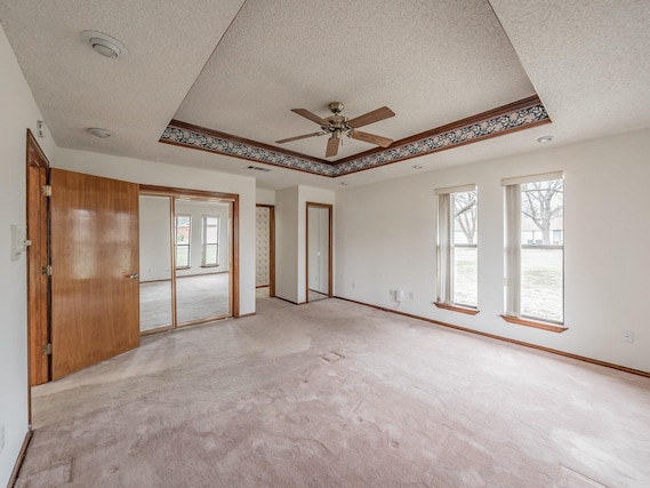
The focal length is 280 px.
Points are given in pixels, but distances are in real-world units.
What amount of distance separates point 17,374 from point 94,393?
2.98 ft

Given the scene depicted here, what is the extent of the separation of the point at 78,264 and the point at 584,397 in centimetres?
493

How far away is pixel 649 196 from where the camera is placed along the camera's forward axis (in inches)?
108

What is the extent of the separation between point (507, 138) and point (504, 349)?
2.46 m

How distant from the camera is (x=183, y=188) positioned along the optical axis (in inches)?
165

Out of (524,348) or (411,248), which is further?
(411,248)

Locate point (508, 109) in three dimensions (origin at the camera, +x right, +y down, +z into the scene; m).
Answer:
(1.83, -1.33, 2.79)

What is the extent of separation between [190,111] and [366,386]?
10.4 feet

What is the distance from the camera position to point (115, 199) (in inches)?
130

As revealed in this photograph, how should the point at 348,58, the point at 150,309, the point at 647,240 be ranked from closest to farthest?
1. the point at 348,58
2. the point at 647,240
3. the point at 150,309

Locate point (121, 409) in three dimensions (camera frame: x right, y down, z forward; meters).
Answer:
(-1.60, 1.31, 2.27)

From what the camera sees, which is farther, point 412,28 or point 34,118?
point 34,118

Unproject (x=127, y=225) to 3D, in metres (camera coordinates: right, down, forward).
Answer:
(-2.35, -0.21, 3.42)

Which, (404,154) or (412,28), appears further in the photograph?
(404,154)

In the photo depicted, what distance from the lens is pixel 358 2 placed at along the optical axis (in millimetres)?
1559

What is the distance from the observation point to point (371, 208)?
5479 millimetres

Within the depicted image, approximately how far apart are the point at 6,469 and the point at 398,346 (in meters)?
3.28

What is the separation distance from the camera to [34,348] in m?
2.65

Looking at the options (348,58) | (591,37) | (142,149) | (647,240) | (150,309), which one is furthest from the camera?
(150,309)

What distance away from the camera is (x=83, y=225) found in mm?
3020

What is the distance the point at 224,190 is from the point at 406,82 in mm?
3237

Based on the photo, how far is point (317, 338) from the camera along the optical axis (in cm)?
380

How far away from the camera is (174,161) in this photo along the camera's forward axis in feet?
12.9
